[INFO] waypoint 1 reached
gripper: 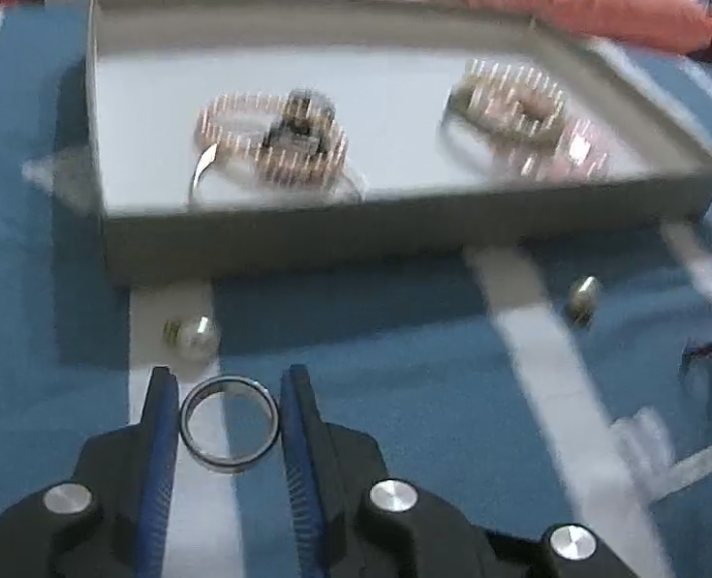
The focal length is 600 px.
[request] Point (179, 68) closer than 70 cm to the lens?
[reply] Yes.
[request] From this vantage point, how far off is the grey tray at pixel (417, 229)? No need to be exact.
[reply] 22 cm from the camera.
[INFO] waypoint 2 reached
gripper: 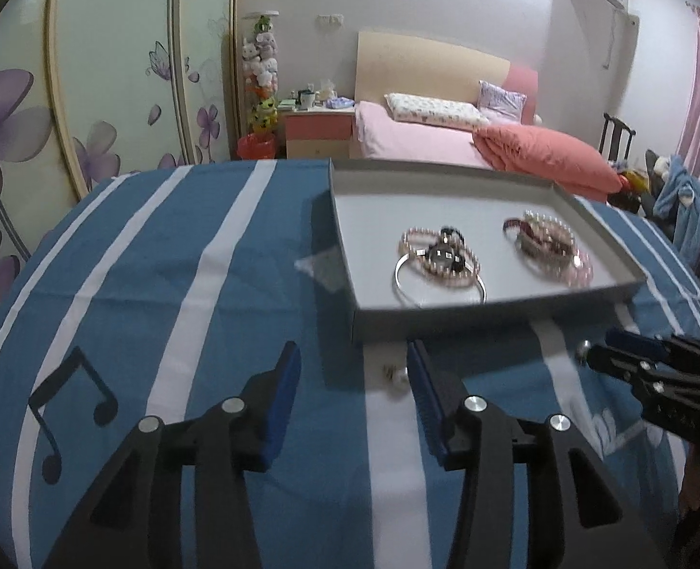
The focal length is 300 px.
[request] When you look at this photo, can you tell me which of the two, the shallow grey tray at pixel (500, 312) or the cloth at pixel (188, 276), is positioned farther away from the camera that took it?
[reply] The cloth is further away.
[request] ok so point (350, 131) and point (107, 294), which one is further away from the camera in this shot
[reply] Point (350, 131) is deeper.
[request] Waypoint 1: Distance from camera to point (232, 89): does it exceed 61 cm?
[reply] No.
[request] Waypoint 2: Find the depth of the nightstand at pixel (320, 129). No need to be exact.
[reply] I'd say 172 cm.
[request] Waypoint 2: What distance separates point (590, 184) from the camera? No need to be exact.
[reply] Point (590, 184) sits about 99 cm away.
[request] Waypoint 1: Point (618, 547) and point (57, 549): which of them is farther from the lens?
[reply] Point (618, 547) is the more distant one.
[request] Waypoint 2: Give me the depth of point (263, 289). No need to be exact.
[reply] It's roughly 21 cm from the lens.
